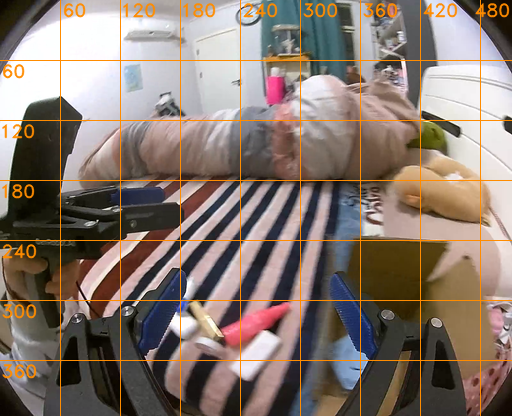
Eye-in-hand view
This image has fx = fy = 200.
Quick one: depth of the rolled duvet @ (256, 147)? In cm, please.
60.7 cm
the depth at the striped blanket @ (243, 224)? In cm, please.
49.9 cm
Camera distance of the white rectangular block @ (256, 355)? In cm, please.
23.0 cm
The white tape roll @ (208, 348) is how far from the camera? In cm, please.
22.5 cm
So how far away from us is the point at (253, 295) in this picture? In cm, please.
33.2 cm
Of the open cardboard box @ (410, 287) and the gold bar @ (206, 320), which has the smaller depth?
The open cardboard box
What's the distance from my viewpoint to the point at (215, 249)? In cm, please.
43.0 cm
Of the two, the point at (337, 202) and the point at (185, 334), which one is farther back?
The point at (337, 202)
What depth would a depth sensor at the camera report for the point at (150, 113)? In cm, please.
219.7 cm
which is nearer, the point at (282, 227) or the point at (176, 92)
The point at (282, 227)
